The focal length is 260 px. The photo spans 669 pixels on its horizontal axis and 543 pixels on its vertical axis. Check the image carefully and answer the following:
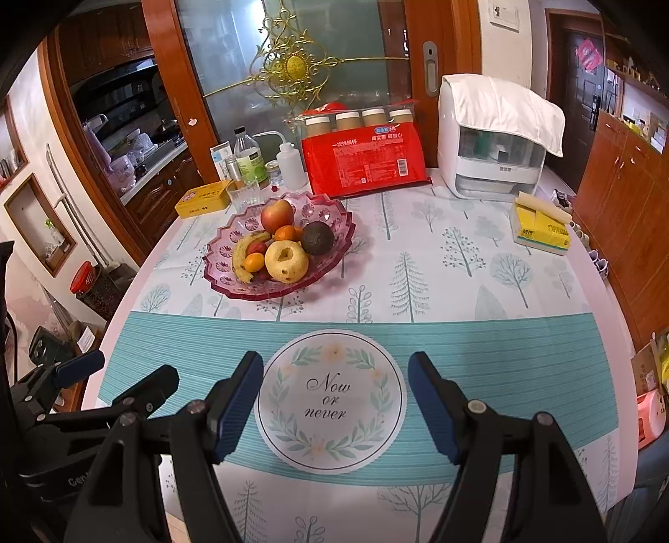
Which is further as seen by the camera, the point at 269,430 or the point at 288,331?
the point at 288,331

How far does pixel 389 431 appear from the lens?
274mm

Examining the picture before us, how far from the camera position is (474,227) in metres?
0.472

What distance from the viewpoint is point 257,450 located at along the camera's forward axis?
0.276m

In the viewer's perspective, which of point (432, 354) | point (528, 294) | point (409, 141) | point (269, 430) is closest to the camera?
point (269, 430)

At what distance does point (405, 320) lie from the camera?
1.212 ft

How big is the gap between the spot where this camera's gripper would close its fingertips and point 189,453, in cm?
8.8

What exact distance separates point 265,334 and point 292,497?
24.7 cm

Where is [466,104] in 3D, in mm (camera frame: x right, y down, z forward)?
(248, -347, 344)

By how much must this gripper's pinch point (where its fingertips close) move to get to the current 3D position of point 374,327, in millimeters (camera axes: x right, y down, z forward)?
(55, 22, 240)

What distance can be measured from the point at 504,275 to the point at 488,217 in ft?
0.567

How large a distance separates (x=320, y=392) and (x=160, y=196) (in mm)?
1659

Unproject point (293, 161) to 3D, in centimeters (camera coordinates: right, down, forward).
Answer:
(-10.9, -32.7, 59.8)

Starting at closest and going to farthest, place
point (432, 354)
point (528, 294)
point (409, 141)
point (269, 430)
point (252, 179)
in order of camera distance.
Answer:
point (269, 430)
point (432, 354)
point (528, 294)
point (409, 141)
point (252, 179)

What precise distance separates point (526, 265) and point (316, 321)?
40.9 cm

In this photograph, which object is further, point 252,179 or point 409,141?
point 252,179

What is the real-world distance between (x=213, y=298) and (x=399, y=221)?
15.92 inches

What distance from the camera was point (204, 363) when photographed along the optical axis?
0.366 m

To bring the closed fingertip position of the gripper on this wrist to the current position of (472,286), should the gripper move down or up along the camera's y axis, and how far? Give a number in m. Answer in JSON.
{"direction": "up", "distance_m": 0.038}

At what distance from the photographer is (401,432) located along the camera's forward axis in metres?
0.271

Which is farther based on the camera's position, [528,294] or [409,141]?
[409,141]

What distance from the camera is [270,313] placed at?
0.411 meters

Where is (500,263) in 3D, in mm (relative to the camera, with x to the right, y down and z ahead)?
(307, -45, 405)

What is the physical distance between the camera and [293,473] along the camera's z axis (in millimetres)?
253

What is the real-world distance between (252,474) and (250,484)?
0.052ft

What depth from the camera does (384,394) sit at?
1.003 feet

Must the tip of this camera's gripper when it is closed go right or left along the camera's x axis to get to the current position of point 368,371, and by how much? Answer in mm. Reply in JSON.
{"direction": "right", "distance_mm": 44}
